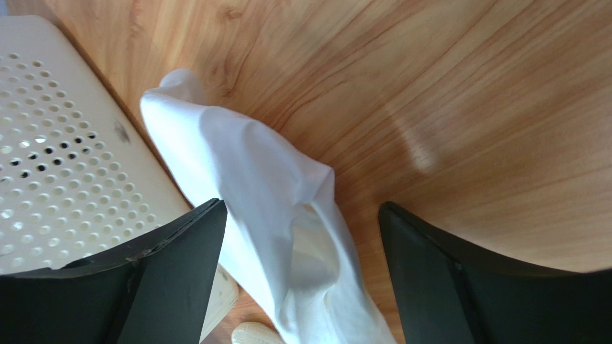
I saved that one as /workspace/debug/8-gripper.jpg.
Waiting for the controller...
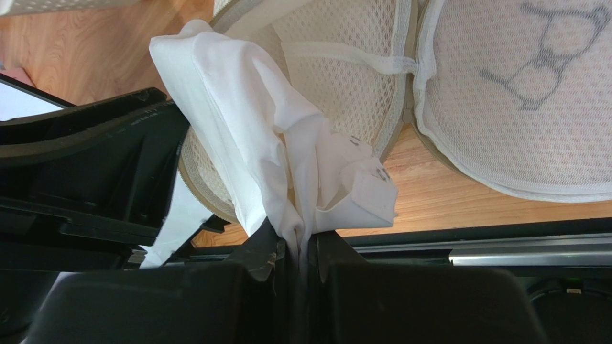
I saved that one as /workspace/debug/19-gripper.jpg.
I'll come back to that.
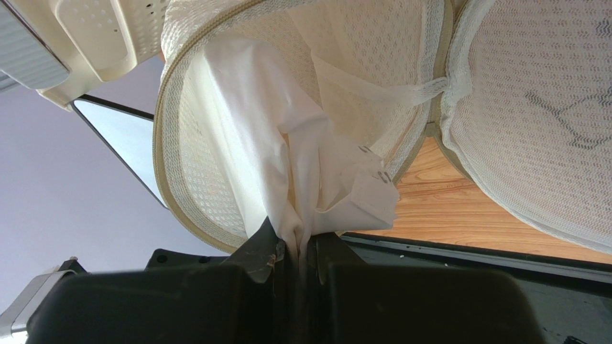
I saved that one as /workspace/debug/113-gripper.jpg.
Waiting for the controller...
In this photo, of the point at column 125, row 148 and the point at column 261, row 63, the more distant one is the point at column 125, row 148.
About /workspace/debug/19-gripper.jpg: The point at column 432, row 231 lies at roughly 25.6 cm from the camera.
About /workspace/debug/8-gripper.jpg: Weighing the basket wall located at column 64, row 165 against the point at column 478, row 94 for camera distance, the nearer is the point at column 478, row 94.
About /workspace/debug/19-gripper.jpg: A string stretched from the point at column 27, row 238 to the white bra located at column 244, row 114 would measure 10.4 cm.
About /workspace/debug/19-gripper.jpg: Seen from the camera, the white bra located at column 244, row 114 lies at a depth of 10.0 cm.
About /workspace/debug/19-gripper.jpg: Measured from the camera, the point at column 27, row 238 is 12.3 cm away.
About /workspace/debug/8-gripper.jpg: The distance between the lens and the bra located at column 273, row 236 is 13.6 cm.
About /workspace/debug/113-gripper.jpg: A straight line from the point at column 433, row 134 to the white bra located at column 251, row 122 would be 15.6 cm long.
